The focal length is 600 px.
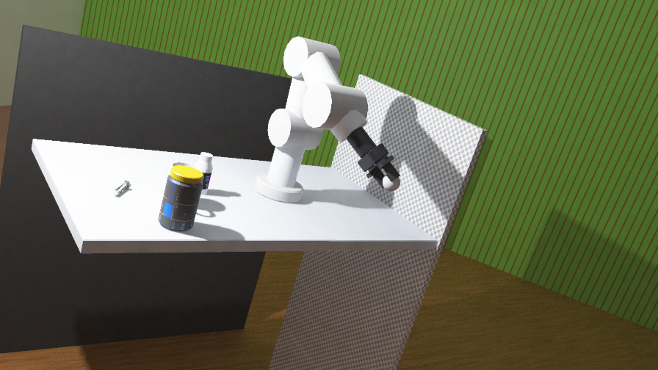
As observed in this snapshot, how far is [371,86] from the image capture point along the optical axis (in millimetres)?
1935

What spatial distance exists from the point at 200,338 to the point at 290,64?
132.1 cm

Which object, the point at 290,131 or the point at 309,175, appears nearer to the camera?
the point at 290,131

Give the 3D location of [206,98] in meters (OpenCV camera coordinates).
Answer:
(-0.412, -0.293, 2.010)

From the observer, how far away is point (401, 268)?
1778 millimetres

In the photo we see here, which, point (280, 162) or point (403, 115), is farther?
point (403, 115)

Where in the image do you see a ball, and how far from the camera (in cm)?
(391, 184), 130.8 cm

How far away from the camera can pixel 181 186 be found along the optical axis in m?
1.20

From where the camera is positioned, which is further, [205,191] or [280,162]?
[280,162]

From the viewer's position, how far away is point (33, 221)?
185.9 centimetres

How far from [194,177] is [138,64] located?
78.9 cm

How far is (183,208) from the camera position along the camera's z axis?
4.001 feet

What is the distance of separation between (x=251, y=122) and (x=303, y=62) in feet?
2.28

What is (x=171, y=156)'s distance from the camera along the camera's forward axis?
167.8 centimetres

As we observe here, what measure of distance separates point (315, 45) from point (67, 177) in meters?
0.67

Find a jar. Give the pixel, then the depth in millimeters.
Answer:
(181, 198), 1210 millimeters

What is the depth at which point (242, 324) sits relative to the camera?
8.267ft

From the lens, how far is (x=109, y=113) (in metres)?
1.85

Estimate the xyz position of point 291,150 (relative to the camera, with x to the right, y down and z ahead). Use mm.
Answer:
(-100, -90, 1573)
